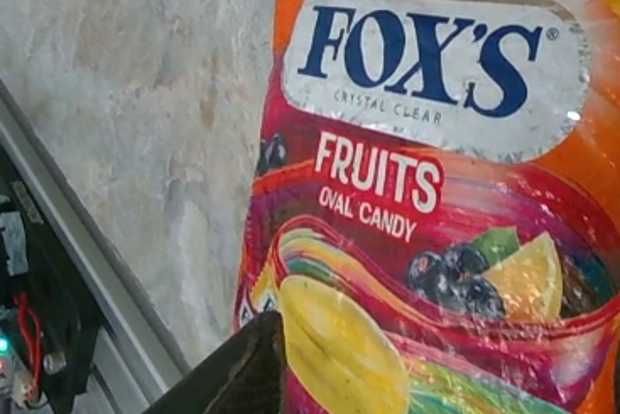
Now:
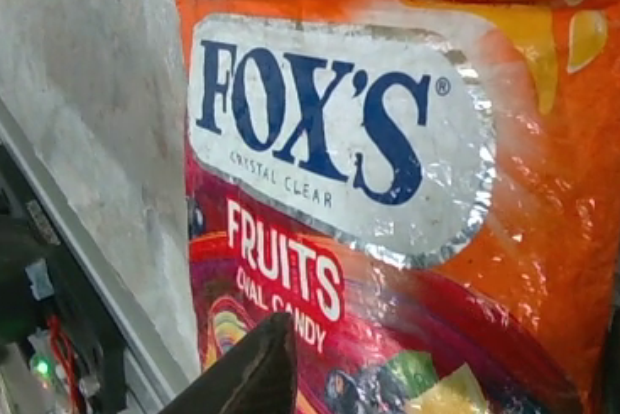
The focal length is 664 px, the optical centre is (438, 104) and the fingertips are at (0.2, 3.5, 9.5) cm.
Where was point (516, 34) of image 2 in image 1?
[613, 1]
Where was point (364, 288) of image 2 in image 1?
[463, 182]
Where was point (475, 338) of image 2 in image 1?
[556, 212]
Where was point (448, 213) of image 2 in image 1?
[546, 121]
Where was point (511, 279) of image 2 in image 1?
[590, 167]
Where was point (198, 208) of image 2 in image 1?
[281, 144]
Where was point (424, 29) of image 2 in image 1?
out of view
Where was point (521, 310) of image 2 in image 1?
[595, 189]
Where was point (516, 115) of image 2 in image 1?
[607, 54]
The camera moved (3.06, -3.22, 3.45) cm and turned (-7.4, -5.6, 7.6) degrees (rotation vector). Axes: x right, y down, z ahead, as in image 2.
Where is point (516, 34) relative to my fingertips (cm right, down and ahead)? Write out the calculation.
In image 1: (613, 1)
Lens distortion: small
Corrected for the turn = (613, 1) rotated by (7.4, 5.6, -7.6) degrees = (669, -122)
Disparity in y = -122 - 34 = -156 px
Pixels from centre = -122 - 104 = -226 px
Depth = (focal length · move down - pixels from centre · move ahead) / disparity = (664 · (-3.22) - (-226) · 3.45) / (-156) = (-2138.08 - (-779.7)) / (-156) = -1358.38 / (-156) = 8.7 cm
Right of the camera = (x - centre x) · depth / focal length = (516 - 438) · 8.7 / 664 = 1.0 cm
Down from the camera = (y - centre y) · depth / focal length = (34 - 104) · 8.7 / 664 = -0.9 cm
From the fingertips = (right, down, depth) - fingertips = (1.0, -0.9, 8.7) - (0.2, 3.5, 9.5) = (0.8, -4.4, -0.8) cm
Between the fingers? no
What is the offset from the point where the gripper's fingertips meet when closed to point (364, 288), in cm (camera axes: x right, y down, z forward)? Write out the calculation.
In image 1: (463, 182)
Lens distortion: small
Corrected for the turn = (463, 182) rotated by (7.4, 5.6, -7.6) degrees = (532, 88)
Disparity in y = 88 - 288 = -200 px
Pixels from centre = 88 - 104 = -16 px
Depth = (focal length · move down - pixels from centre · move ahead) / disparity = (664 · (-3.22) - (-16) · 3.45) / (-200) = (-2138.08 - (-55.2)) / (-200) = -2082.88 / (-200) = 10.4 cm
Right of the camera = (x - centre x) · depth / focal length = (364 - 438) · 10.4 / 664 = -1.2 cm
Down from the camera = (y - centre y) · depth / focal length = (288 - 104) · 10.4 / 664 = 2.9 cm
From the fingertips = (right, down, depth) - fingertips = (-1.2, 2.9, 10.4) - (0.2, 3.5, 9.5) = (-1.4, -0.6, 0.9) cm
Between the fingers? maybe
